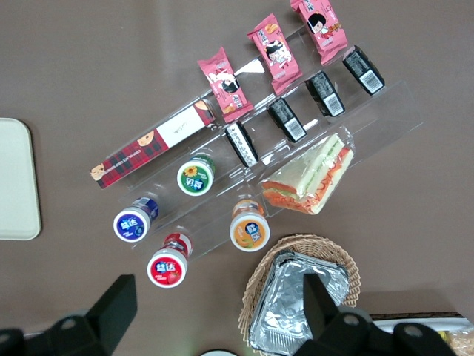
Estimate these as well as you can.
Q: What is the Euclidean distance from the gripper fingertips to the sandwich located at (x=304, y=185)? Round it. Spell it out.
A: twenty-three centimetres
